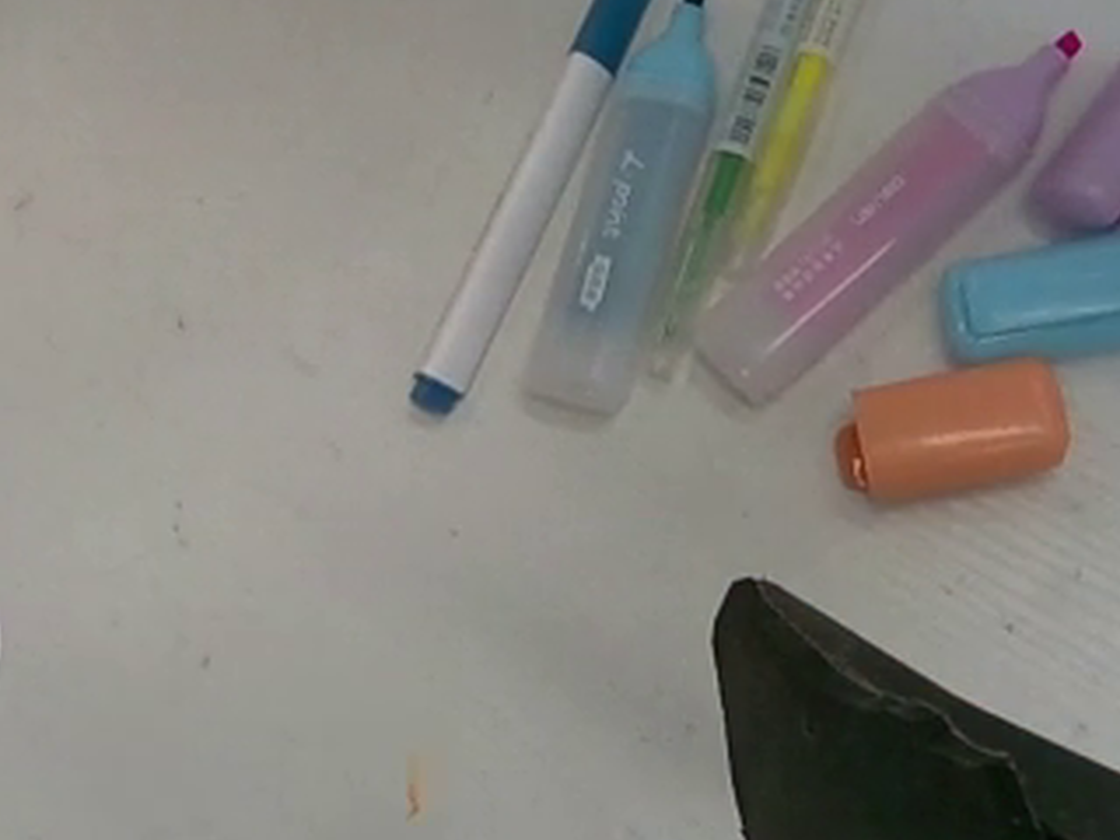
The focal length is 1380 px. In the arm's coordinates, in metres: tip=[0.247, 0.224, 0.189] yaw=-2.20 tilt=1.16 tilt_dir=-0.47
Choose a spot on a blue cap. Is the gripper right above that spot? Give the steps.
Blue cap: pixel (1079, 295)
Going straight down, the gripper lands at: (650, 704)
Offset right in the picture ≈ 0.093 m
Offset up in the picture ≈ 0.078 m
Picture right, in the arm's axes = (cos(yaw), sin(yaw)) = (cos(-2.20), sin(-2.20)) = (-0.589, -0.808)
Picture up, in the arm's axes = (-sin(yaw), cos(yaw)) = (0.808, -0.589)
Move = offset right × picture right + offset up × picture up = 0.093 × (-0.589, -0.808) + 0.078 × (0.808, -0.589) = (0.008, -0.121) m
New position = tip + move = (0.247, 0.224) + (0.008, -0.121) = (0.255, 0.103) m
Distance to move = √(0.008² + (-0.121)²) = 0.121 m
Lined up (within 0.02 m)? 0.121 ≥ 0.02, so no
